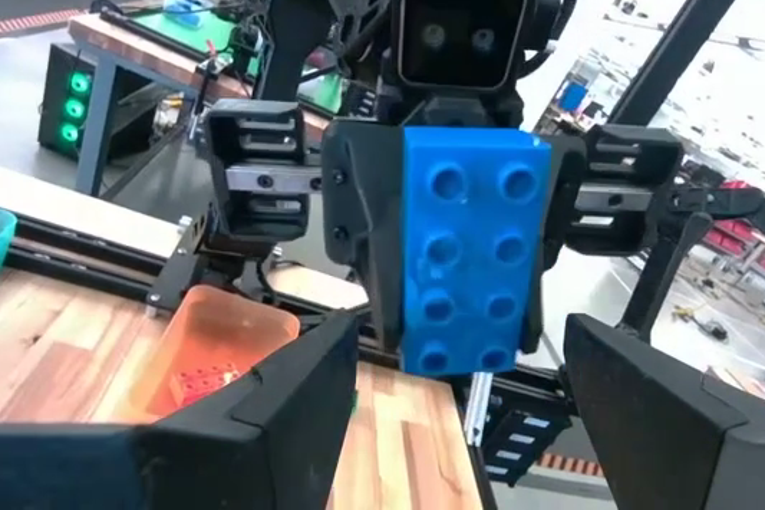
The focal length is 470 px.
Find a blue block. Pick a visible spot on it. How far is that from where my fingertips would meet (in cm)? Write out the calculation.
Where the fingertips would meet: pixel (471, 337), depth ≈ 11.0 cm
Blue block: pixel (477, 170), depth ≈ 11.1 cm
Ahead = object depth - fingertip depth = 11.1 - 11.0 = 0.1 cm
Right of the fingertips ≈ 0.2 cm
Down from the fingertips ≈ -3.9 cm
Total distance = sqrt(ahead^2 + right^2 + down^2) = sqrt(0.1^2 + 0.2^2 + (-3.9)^2) = 3.9 cm
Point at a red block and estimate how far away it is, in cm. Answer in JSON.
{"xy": [197, 382], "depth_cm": 46.9}
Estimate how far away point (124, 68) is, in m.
1.344
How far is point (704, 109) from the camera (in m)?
4.768
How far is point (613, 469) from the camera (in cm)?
8.6
